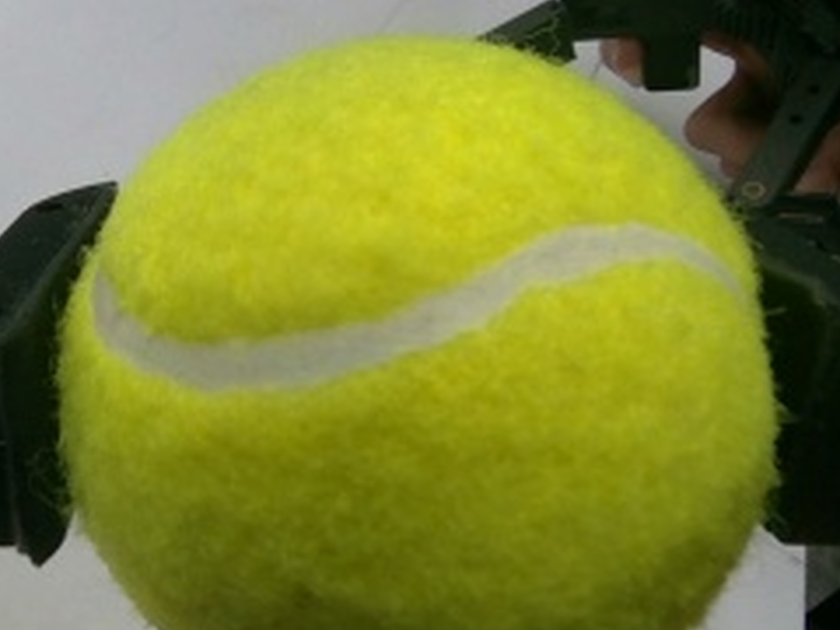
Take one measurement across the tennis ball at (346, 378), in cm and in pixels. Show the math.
Real size ≈ 6.6 cm
Edge pixels: (61, 378), (771, 378)
Apparent size = 771 − 61 = 710 px
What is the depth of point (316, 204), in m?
0.060
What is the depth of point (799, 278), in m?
0.082
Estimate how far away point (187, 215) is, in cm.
6.5
